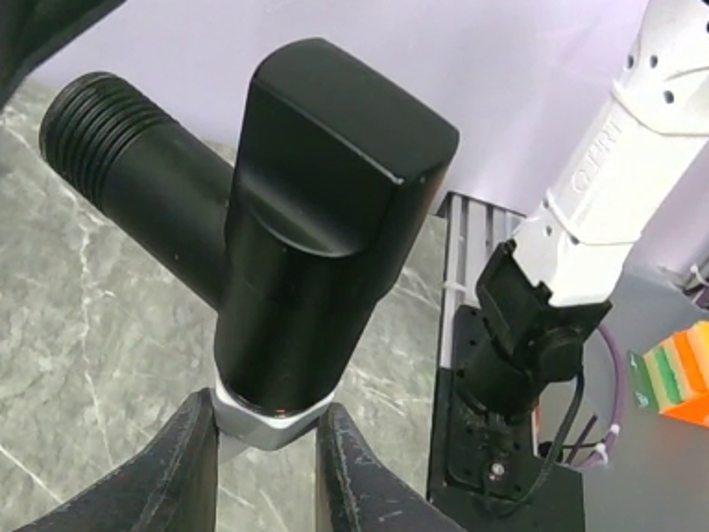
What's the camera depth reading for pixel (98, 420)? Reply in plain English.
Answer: I'd estimate 19.1 in.
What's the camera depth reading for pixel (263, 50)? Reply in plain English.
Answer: I'd estimate 30.0 in.
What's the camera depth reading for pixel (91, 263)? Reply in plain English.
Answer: I'd estimate 23.4 in.
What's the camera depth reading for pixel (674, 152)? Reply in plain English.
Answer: I'd estimate 17.1 in.
